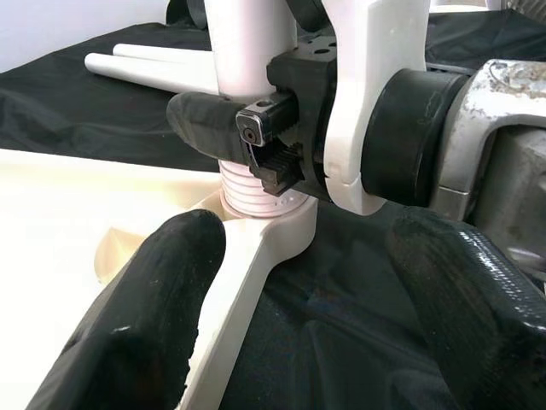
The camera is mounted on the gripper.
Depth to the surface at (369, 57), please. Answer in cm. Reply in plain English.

The surface at (369, 57) sits 9.9 centimetres from the camera.

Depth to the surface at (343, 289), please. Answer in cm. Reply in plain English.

The surface at (343, 289) sits 21.5 centimetres from the camera.

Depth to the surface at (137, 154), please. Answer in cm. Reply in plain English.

The surface at (137, 154) sits 33.0 centimetres from the camera.

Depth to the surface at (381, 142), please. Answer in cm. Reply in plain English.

The surface at (381, 142) sits 10.5 centimetres from the camera.

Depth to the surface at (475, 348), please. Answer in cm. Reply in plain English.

The surface at (475, 348) sits 6.4 centimetres from the camera.

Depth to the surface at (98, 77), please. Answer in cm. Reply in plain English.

The surface at (98, 77) sits 50.2 centimetres from the camera.

